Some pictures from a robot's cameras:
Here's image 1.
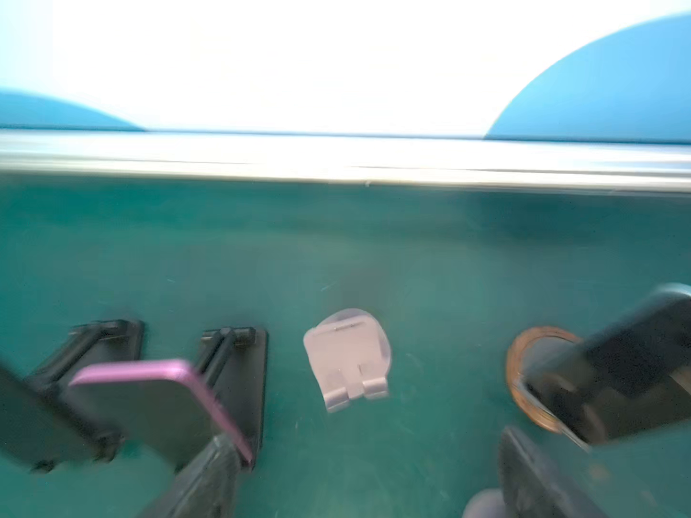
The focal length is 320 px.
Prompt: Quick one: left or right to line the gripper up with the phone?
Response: right

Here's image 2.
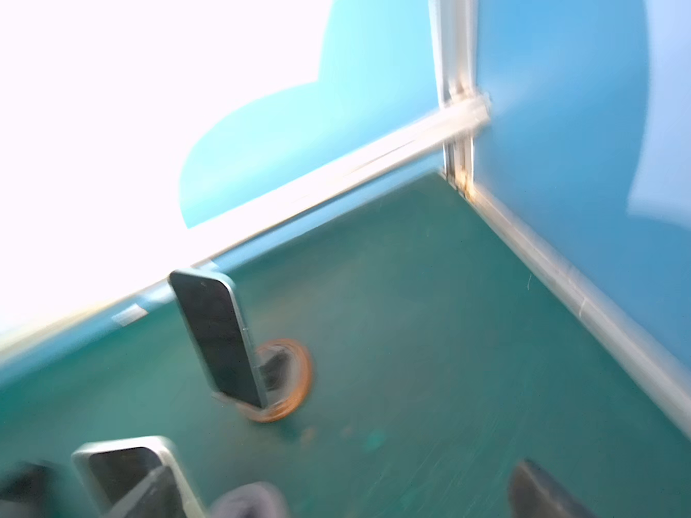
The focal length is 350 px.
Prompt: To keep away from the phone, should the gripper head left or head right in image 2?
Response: right

